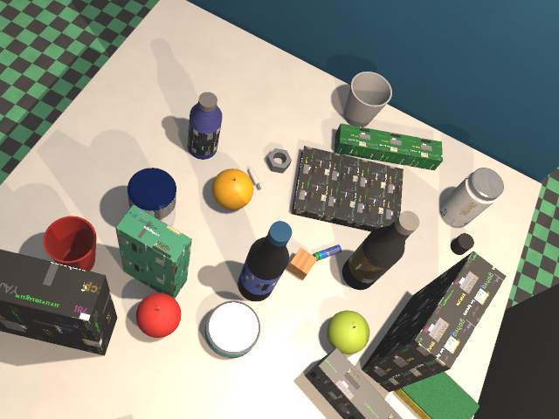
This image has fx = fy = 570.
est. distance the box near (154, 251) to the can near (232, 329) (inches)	8
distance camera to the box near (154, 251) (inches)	30
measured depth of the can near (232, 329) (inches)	35
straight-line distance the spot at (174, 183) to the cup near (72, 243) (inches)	8
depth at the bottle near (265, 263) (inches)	32
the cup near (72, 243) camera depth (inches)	36
